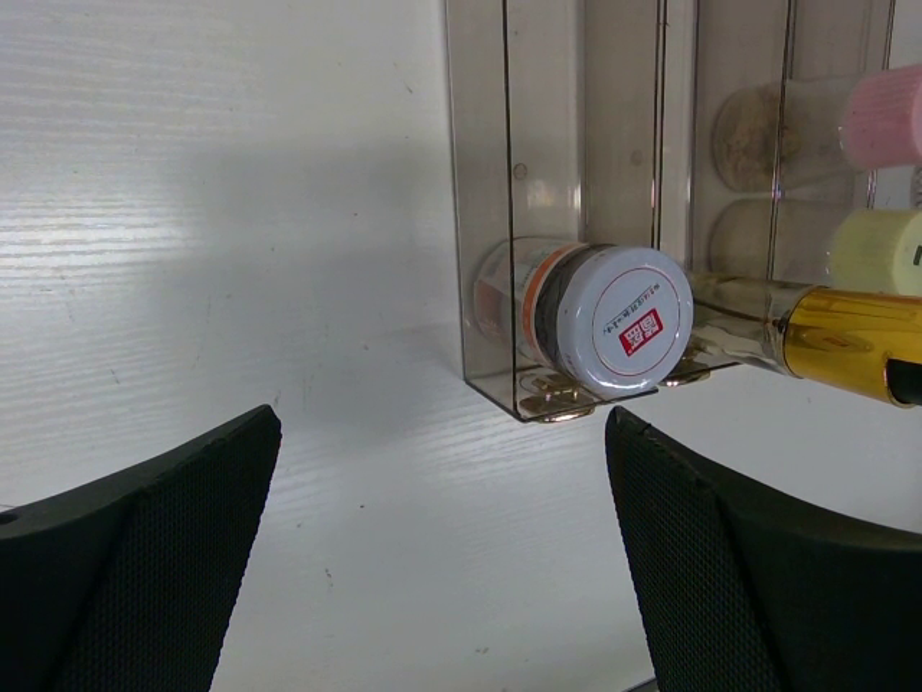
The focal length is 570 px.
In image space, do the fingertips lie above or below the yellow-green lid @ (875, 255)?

below

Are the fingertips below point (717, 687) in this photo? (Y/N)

N

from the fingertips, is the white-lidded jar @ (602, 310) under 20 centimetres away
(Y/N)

Y

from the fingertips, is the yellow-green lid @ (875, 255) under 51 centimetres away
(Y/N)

Y

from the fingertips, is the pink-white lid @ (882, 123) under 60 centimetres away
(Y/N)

Y

